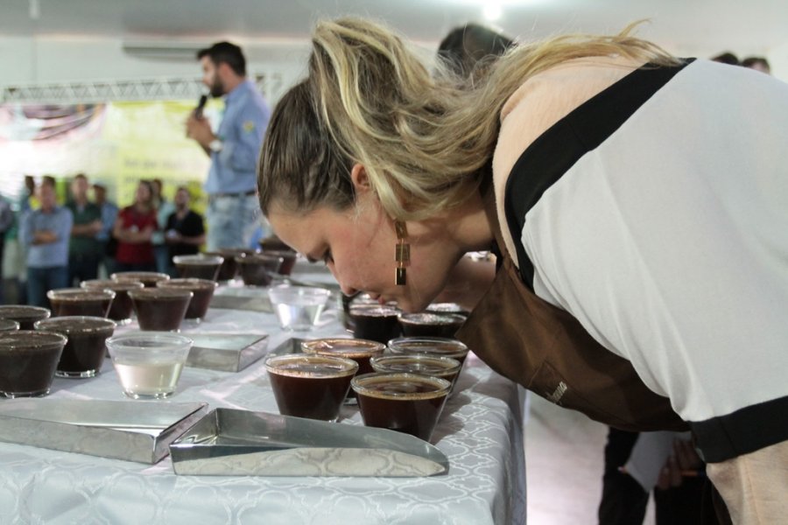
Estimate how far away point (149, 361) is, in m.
1.134
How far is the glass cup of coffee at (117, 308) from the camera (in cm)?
164.6
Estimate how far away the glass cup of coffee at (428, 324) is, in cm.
146.7
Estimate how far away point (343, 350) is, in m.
1.240
